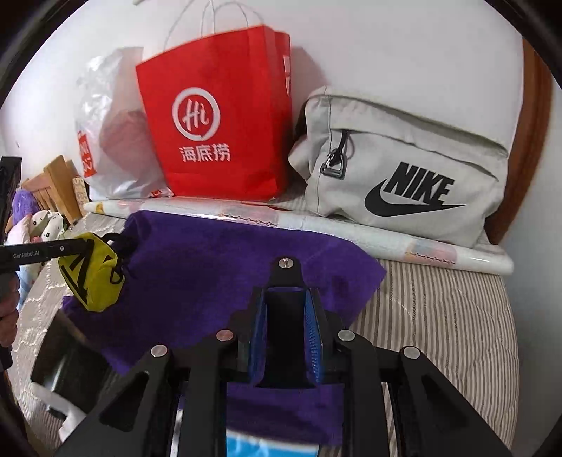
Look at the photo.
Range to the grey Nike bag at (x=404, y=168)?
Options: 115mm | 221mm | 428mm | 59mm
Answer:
221mm
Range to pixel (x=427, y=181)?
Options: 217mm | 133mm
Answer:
217mm
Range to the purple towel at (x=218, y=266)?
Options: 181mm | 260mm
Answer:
260mm
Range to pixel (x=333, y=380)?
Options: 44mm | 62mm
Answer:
62mm
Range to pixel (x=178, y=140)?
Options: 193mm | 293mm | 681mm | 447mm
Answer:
293mm
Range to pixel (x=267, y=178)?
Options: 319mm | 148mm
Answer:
319mm
